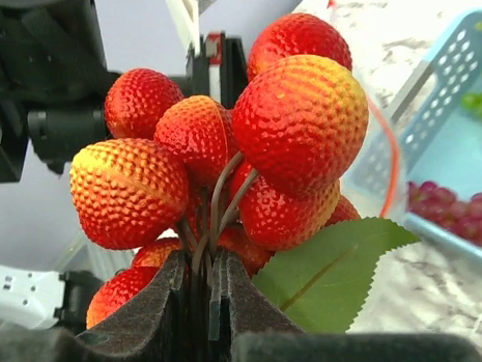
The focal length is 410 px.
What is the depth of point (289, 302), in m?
0.14
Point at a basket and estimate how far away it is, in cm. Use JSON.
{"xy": [450, 149], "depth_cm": 42.4}
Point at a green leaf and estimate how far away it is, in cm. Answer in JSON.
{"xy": [318, 281], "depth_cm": 14.5}
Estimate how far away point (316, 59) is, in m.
0.11
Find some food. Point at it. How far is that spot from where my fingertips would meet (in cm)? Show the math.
Where the fingertips would meet: at (204, 256), depth ~ 14.9 cm
Food: at (300, 116), depth ~ 10.6 cm
Forward = object depth - fingertip depth = 10.6 - 14.9 = -4.3 cm
Right of the fingertips ~ 2.7 cm
Down from the fingertips ~ -4.2 cm
Total distance = sqrt(forward**2 + right**2 + down**2) = sqrt((-4.3)**2 + 2.7**2 + (-4.2)**2) = 6.6 cm
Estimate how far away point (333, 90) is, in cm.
10.7
